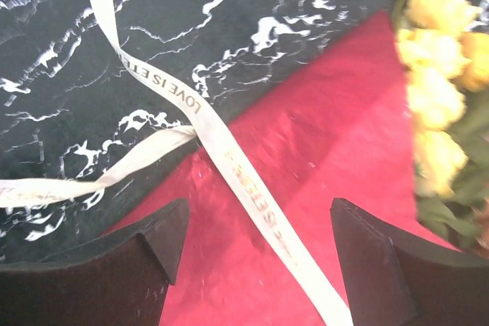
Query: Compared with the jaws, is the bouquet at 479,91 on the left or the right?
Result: Looks like right.
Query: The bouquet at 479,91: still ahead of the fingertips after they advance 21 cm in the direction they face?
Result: nope
